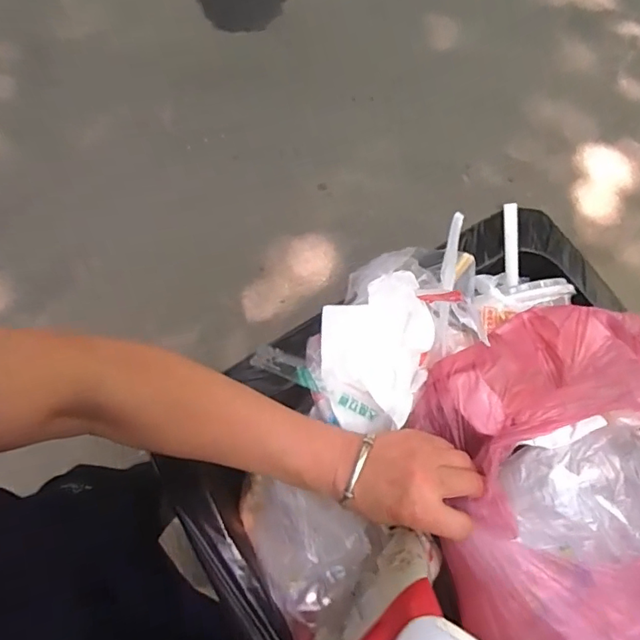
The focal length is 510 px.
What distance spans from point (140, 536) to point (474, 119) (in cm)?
134.5

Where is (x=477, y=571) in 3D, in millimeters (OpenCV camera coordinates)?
(125, 199, 380)

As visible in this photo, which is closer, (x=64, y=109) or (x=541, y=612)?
(x=541, y=612)

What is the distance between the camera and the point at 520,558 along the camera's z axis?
0.373 metres

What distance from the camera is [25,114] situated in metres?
1.568

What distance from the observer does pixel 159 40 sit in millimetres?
1610

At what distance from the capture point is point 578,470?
1.199ft

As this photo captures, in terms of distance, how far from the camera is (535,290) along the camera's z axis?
0.447 m

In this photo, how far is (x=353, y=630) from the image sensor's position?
0.365 meters

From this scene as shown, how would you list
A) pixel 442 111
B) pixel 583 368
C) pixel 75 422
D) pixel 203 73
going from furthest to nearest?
pixel 203 73 → pixel 442 111 → pixel 583 368 → pixel 75 422

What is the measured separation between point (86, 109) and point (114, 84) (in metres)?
0.112

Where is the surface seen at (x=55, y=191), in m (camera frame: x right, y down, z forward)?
(-0.804, -0.390, 1.710)

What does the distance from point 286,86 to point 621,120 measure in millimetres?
1014

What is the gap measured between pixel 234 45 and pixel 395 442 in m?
1.581

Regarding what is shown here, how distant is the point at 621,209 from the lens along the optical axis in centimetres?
135.6

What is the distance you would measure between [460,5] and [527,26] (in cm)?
21.8

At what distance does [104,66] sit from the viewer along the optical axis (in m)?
1.544

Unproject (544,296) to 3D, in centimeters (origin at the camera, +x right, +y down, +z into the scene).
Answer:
(20.6, -2.1, 44.7)

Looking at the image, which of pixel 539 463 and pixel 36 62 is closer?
pixel 539 463

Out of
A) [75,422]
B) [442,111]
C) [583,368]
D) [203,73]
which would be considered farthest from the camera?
[203,73]

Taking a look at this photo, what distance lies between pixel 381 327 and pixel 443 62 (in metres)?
1.428

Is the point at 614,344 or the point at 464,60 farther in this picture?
the point at 464,60

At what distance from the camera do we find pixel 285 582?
42.6 cm
